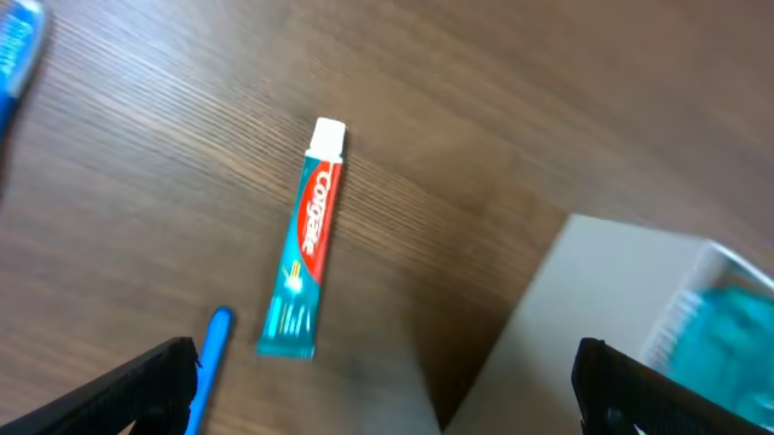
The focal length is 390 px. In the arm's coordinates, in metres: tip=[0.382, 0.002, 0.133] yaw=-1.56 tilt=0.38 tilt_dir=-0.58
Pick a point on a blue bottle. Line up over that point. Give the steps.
Blue bottle: pixel (738, 326)
Where the gripper would land: (332, 239)
Gap right in the picture ~ 0.164 m
Gap up in the picture ~ -0.022 m
Picture right, in the arm's axes = (cos(yaw), sin(yaw)) = (cos(-1.56), sin(-1.56)) = (0.011, -1.000)
Picture up, in the arm's axes = (-sin(yaw), cos(yaw)) = (1.000, 0.011)
Move = gap right * picture right + gap up * picture up = 0.164 * (0.011, -1.000) + (-0.022) * (1.000, 0.011) = (-0.020, -0.164) m
Target = tip + move = (0.382, 0.002) + (-0.020, -0.164) = (0.362, -0.162) m
Distance to move = sqrt((-0.020)**2 + (-0.164)**2) = 0.165 m
Lined up to begin with (within 0.02 m)? 0.165 >= 0.02, so no
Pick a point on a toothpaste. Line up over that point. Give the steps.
Toothpaste: pixel (311, 243)
Where the gripper would land: (332, 239)
Gap right in the picture ~ -0.013 m
Gap up in the picture ~ 0.001 m
Picture right, in the arm's axes = (cos(yaw), sin(yaw)) = (cos(-1.56), sin(-1.56)) = (0.011, -1.000)
Picture up, in the arm's axes = (-sin(yaw), cos(yaw)) = (1.000, 0.011)
Move = gap right * picture right + gap up * picture up = -0.013 * (0.011, -1.000) + 0.001 * (1.000, 0.011) = (0.001, 0.013) m
Target = tip + move = (0.382, 0.002) + (0.001, 0.013) = (0.383, 0.015) m
Distance to move = sqrt(0.001**2 + 0.013**2) = 0.013 m
Lined up to begin with (within 0.02 m)? 0.013 < 0.02, so yes
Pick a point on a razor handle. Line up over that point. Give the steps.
Razor handle: pixel (208, 367)
Where the gripper would land: (332, 239)
Gap right in the picture ~ -0.073 m
Gap up in the picture ~ -0.071 m
Picture right, in the arm's axes = (cos(yaw), sin(yaw)) = (cos(-1.56), sin(-1.56)) = (0.011, -1.000)
Picture up, in the arm's axes = (-sin(yaw), cos(yaw)) = (1.000, 0.011)
Move = gap right * picture right + gap up * picture up = -0.073 * (0.011, -1.000) + (-0.071) * (1.000, 0.011) = (-0.072, 0.072) m
Target = tip + move = (0.382, 0.002) + (-0.072, 0.072) = (0.310, 0.074) m
Distance to move = sqrt((-0.072)**2 + 0.072**2) = 0.102 m
Lined up to begin with (within 0.02 m)? 0.102 >= 0.02, so no
